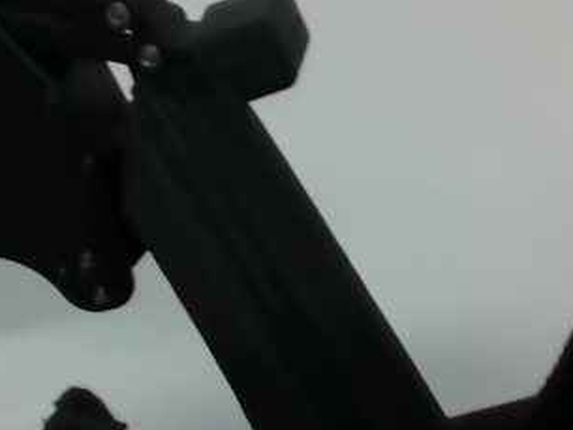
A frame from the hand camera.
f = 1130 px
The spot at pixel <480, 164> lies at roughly 52.2 centimetres from the camera.
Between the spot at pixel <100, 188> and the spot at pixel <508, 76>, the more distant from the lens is the spot at pixel <508, 76>.
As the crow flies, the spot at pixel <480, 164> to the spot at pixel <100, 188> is 32.0 centimetres.
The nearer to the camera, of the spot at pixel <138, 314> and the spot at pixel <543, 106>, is the spot at pixel <138, 314>.
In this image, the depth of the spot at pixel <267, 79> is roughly 21.2 centimetres.
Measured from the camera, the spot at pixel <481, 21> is 60.9 centimetres away.
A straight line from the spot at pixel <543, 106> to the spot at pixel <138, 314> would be 22.2 centimetres long.
